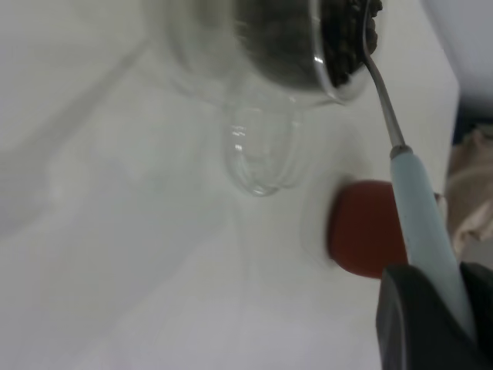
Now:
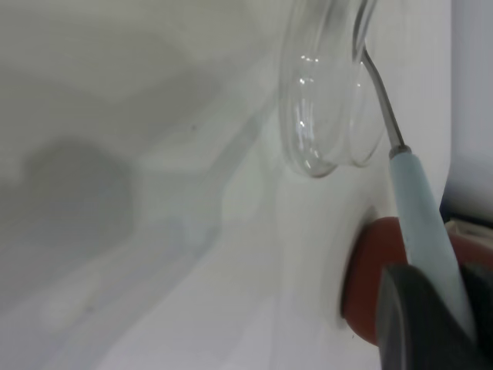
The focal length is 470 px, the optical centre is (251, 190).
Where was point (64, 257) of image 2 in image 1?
[117, 310]
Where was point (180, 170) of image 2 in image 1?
[165, 246]
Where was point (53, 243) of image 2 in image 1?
[111, 307]
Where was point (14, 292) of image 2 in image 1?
[100, 332]
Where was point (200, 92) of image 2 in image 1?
[166, 204]
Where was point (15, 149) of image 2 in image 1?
[86, 280]
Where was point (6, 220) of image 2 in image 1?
[90, 307]
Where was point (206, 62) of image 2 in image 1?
[165, 189]
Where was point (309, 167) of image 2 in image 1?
[259, 193]
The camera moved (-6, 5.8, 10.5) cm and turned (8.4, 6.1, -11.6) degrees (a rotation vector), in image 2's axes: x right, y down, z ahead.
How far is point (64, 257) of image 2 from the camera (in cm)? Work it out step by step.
Same point in image 1: (117, 310)
Lens distortion: small
Corrected for the turn = (117, 310) rotated by (-8.4, -6.1, 11.6) degrees = (22, 355)
Disparity in y = 355 - 257 = 98 px
Pixels from centre = 355 - 190 = 165 px
Depth = (focal length * move down - pixels from centre * move ahead) / disparity = (470 * 5.8 - 165 * 10.5) / 98 = (2726 - 1732.5) / 98 = 993.5 / 98 = 10.1 cm
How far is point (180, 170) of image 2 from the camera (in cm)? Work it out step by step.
Same point in image 1: (165, 246)
Lens distortion: small
Corrected for the turn = (165, 246) rotated by (-8.4, -6.1, 11.6) degrees = (92, 295)
Disparity in y = 295 - 170 = 125 px
Pixels from centre = 295 - 190 = 105 px
Depth = (focal length * move down - pixels from centre * move ahead) / disparity = (470 * 5.8 - 105 * 10.5) / 125 = (2726 - 1102.5) / 125 = 1623.5 / 125 = 13.0 cm
